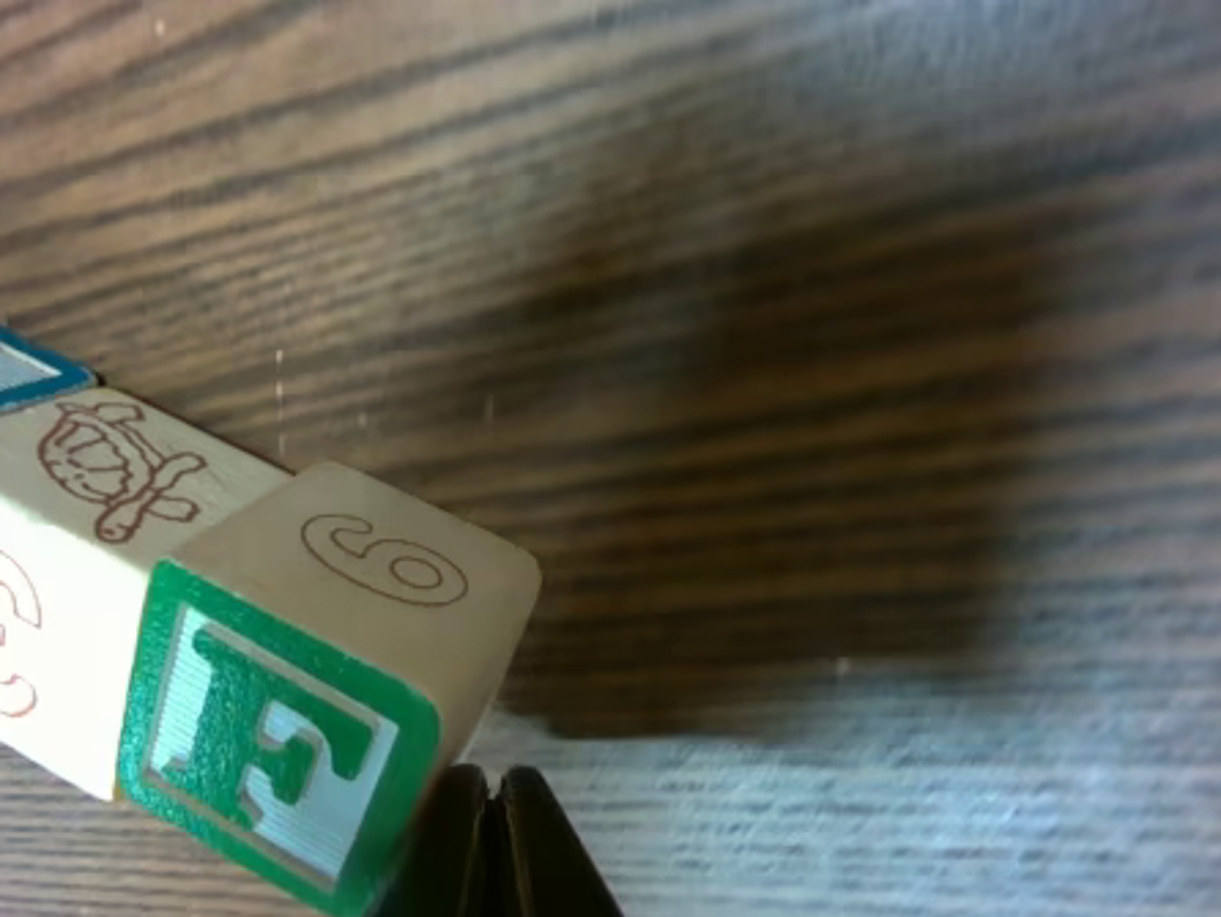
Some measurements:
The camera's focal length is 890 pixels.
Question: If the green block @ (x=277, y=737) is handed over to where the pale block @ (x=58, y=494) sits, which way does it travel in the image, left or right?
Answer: Left.

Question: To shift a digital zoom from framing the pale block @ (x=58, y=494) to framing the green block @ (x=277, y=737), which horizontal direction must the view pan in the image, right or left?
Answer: Right.

